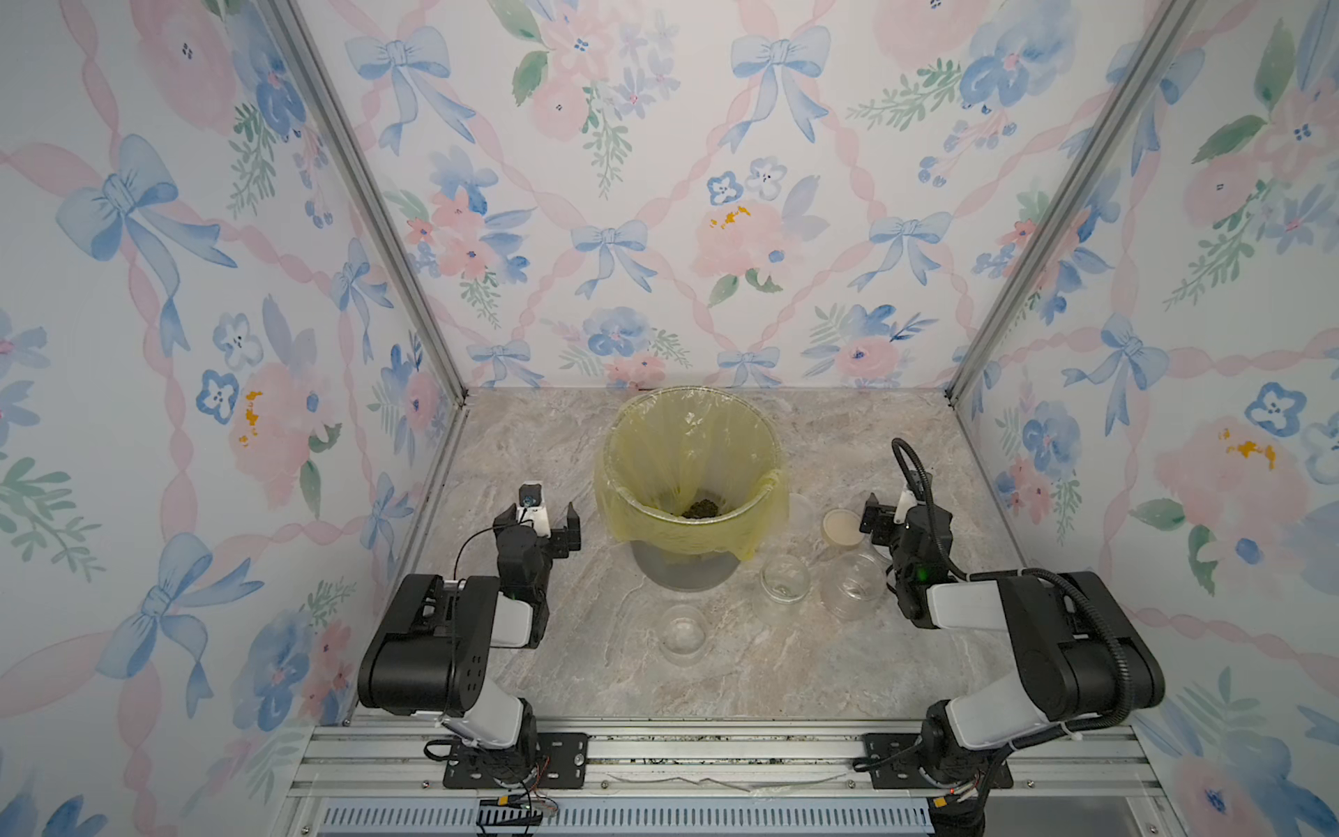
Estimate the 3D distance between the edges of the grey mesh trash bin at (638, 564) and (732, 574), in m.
0.173
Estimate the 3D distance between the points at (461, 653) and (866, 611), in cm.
69.4
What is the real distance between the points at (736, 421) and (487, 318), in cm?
61.8
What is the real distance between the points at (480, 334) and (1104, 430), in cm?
118.8
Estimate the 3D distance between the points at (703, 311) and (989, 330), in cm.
60.8
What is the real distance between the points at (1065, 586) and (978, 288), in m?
0.730
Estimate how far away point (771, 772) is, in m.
0.750
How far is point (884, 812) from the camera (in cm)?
72.4
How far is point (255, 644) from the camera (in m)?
0.662
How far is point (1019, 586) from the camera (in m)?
0.511
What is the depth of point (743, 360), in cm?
121.0
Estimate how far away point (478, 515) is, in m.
1.029
